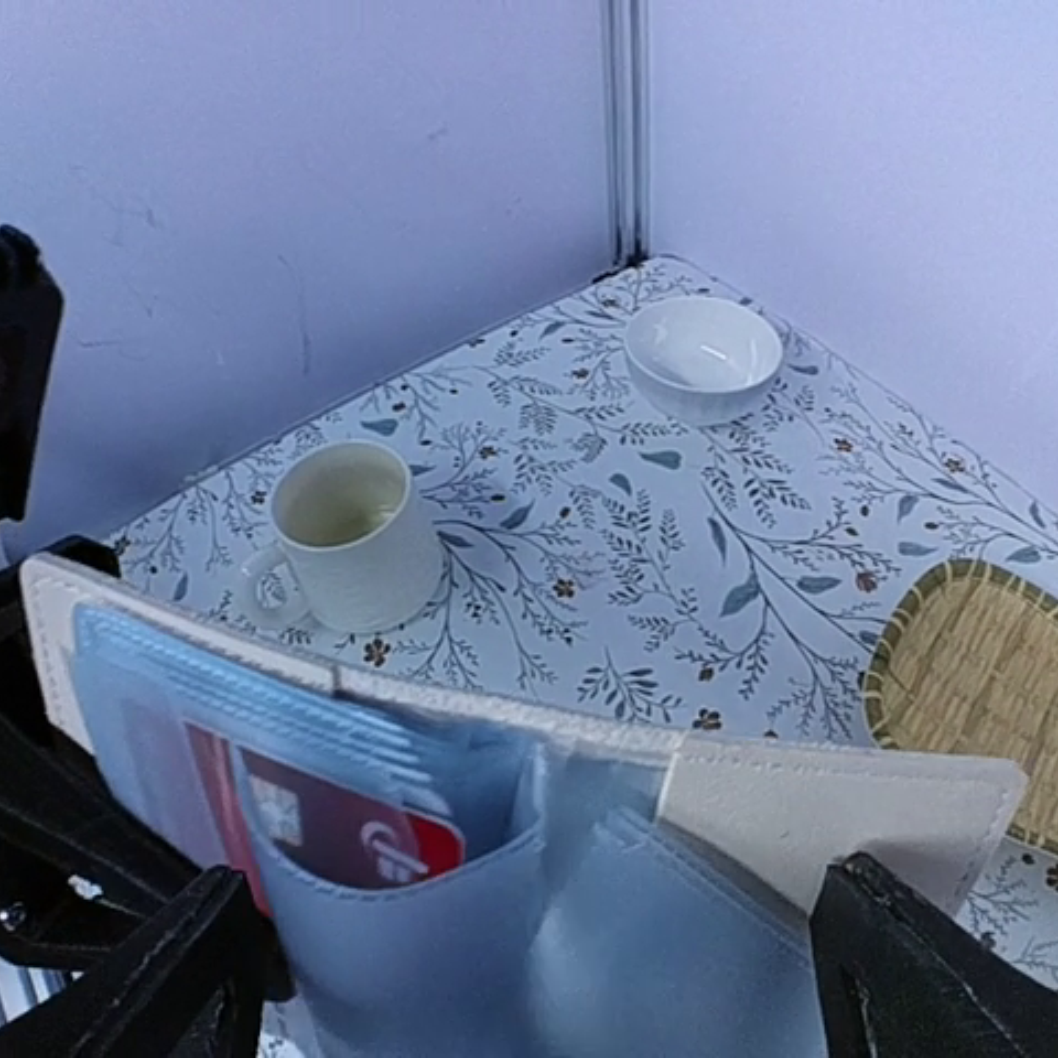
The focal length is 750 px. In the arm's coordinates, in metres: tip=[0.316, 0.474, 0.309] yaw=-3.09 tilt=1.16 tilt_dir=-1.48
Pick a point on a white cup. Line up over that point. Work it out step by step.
White cup: pixel (355, 545)
Going straight down, the gripper lands at: (537, 910)
Offset right in the image ≈ -0.115 m
Offset up in the image ≈ 0.241 m
Image right, in the arm's axes = (cos(yaw), sin(yaw)) = (cos(-3.09), sin(-3.09)) = (-0.999, -0.052)
Image up, in the arm's axes = (-sin(yaw), cos(yaw)) = (0.052, -0.999)
Move = offset right × image right + offset up × image up = -0.115 × (-0.999, -0.052) + 0.241 × (0.052, -0.999) = (0.127, -0.235) m
New position = tip + move = (0.316, 0.474) + (0.127, -0.235) = (0.443, 0.239) m
Distance to move = √(0.127² + (-0.235)²) = 0.267 m
Lined up before the move (within 0.02 m)? 0.267 ≥ 0.02, so no
